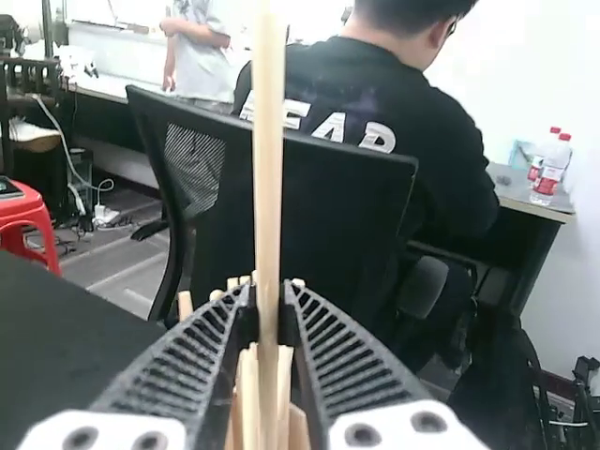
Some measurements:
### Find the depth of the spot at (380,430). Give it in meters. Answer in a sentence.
Seen from the camera, the spot at (380,430) lies at a depth of 0.07 m.

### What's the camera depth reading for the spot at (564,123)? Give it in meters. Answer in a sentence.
The spot at (564,123) lies at roughly 1.20 m from the camera.

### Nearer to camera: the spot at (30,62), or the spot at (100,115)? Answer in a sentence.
Between the spot at (30,62) and the spot at (100,115), the one closer to the camera is the spot at (30,62).

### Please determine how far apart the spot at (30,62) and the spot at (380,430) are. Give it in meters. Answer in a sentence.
The segment joining the spot at (30,62) and the spot at (380,430) has a length of 1.44 m.

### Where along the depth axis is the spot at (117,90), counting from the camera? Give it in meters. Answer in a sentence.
From the lens, the spot at (117,90) is about 1.37 m away.

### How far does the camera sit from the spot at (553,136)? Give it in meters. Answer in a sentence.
From the lens, the spot at (553,136) is about 1.17 m away.

